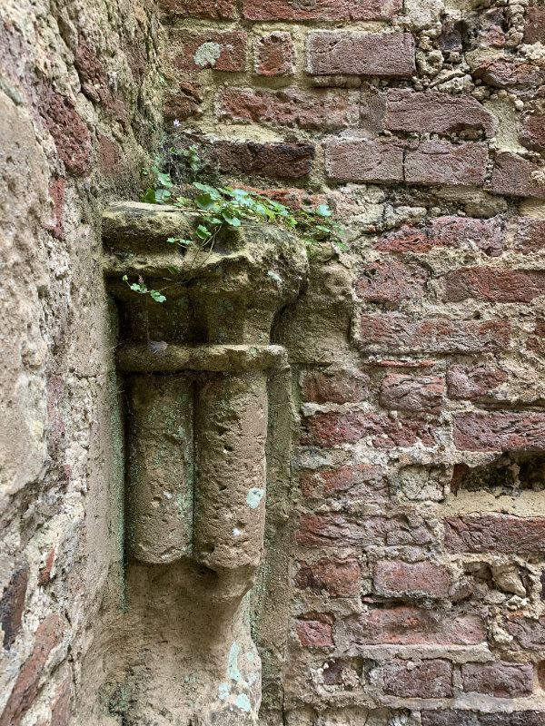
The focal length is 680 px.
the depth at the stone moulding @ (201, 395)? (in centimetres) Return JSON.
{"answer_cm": 92}
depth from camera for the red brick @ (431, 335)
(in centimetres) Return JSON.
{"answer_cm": 105}
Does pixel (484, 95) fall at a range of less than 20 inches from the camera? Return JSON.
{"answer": false}
